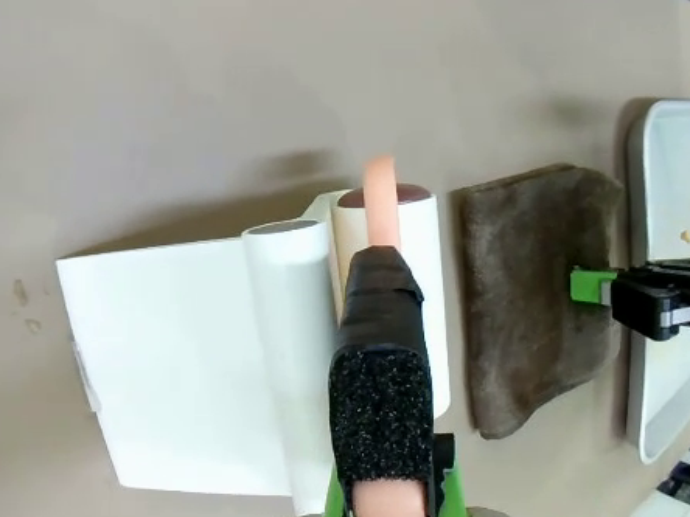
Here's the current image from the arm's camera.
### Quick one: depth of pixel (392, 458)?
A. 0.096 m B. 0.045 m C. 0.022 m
A

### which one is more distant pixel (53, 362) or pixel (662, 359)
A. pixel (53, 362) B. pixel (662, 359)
B

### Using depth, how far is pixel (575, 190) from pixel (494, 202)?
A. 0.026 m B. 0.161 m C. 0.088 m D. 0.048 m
C

